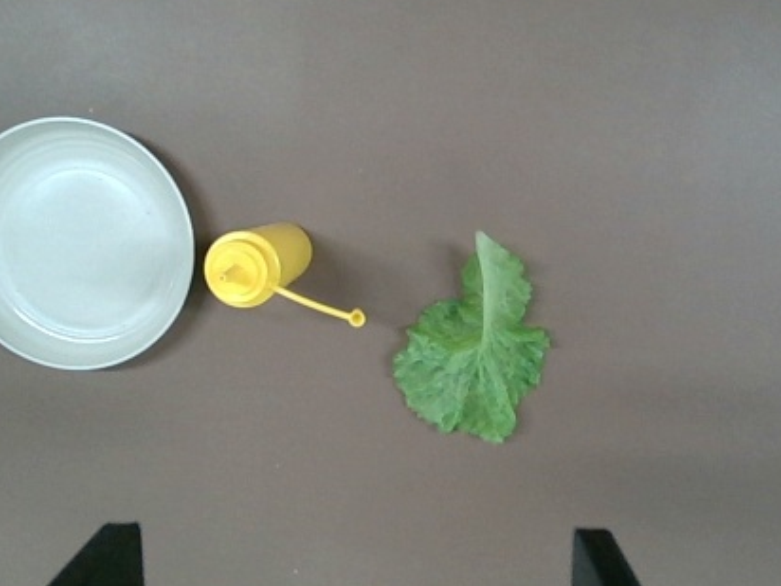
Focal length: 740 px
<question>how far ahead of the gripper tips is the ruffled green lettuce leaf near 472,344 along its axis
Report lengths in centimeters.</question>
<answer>41.2 centimeters</answer>
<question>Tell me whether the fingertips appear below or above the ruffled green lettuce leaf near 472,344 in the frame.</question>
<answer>below</answer>
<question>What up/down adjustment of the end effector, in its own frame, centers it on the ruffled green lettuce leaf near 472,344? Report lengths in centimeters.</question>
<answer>down 4.0 centimeters</answer>
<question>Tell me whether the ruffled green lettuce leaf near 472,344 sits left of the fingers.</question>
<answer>nope</answer>
